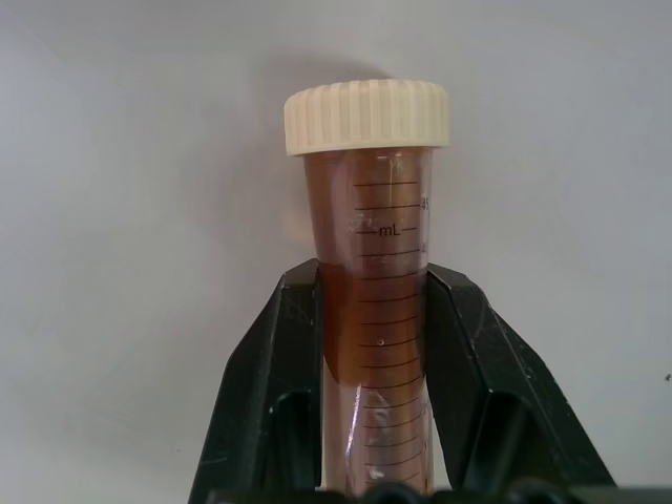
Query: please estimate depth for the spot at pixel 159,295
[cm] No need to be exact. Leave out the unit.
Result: 11
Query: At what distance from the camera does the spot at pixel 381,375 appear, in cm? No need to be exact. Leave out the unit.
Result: 8
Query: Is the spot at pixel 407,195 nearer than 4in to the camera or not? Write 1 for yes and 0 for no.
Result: 1
